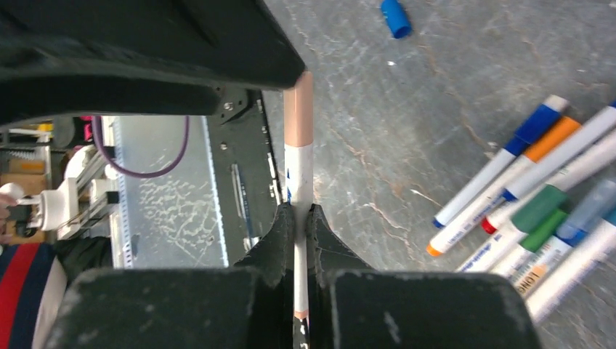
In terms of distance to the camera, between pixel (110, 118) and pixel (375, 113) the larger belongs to pixel (110, 118).
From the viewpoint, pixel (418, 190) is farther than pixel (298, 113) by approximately 0.121 m.
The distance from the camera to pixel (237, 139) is 0.405 m.
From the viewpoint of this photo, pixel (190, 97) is 0.164 m away.
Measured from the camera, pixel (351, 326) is 0.031 m away.
